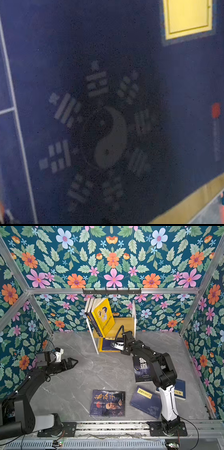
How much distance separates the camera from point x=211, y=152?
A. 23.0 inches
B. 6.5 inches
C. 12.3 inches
B. 6.5 inches
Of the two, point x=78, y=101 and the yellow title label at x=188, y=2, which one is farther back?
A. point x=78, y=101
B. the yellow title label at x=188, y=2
B. the yellow title label at x=188, y=2
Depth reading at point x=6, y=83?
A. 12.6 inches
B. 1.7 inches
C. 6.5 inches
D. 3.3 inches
D. 3.3 inches
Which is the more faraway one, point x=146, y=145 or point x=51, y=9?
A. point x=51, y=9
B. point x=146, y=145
B. point x=146, y=145
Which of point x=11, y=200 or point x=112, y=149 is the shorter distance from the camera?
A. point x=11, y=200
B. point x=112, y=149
A. point x=11, y=200
